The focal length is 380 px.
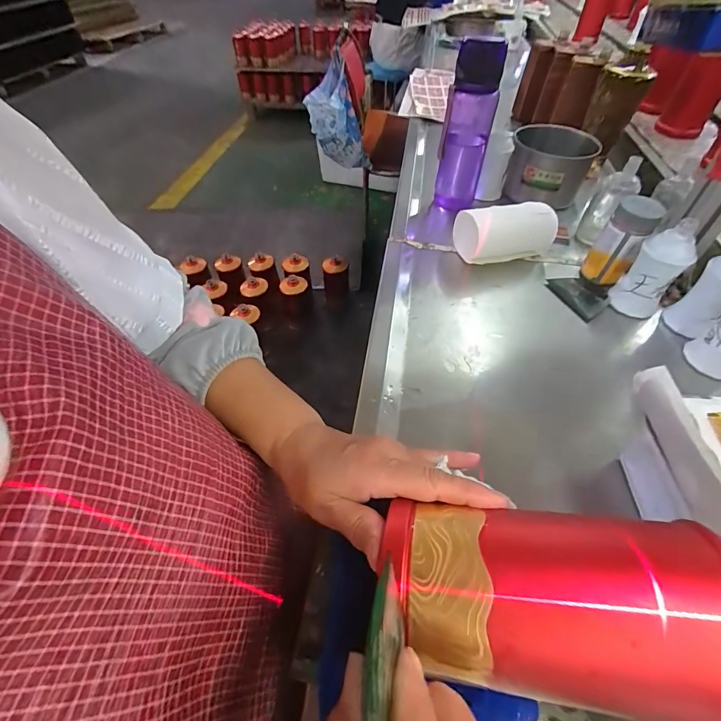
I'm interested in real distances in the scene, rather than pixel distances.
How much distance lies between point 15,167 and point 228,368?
6.82 inches

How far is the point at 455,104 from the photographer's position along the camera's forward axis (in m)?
0.56

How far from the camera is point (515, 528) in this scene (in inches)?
8.18

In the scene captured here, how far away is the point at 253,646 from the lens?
0.24 m

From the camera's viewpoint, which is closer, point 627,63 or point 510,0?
point 627,63

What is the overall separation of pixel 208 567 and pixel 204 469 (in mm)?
55

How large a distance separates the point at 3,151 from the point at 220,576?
260 millimetres

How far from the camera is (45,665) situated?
14.1 cm

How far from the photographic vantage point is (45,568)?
13.3 centimetres

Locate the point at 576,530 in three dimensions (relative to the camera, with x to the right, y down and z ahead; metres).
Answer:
(0.116, 0.091, 0.201)

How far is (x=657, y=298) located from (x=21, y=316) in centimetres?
60.8

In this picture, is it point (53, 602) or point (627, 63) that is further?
point (627, 63)

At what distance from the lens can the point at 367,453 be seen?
241 mm

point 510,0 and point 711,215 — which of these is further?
point 510,0

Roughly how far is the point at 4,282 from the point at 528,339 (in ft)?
1.99

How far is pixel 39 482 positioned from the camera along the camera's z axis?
0.454 ft

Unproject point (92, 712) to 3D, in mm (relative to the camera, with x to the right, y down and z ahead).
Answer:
(-109, 143, 152)

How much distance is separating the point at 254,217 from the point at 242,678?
212.5cm

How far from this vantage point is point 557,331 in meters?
0.57

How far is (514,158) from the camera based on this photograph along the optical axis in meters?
0.64

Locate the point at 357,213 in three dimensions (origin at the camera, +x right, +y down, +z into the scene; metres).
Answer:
(-0.013, -0.650, 1.665)

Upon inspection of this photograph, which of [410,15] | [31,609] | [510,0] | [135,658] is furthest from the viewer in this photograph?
[510,0]

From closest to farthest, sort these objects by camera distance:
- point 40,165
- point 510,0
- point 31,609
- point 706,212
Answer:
point 31,609, point 40,165, point 706,212, point 510,0
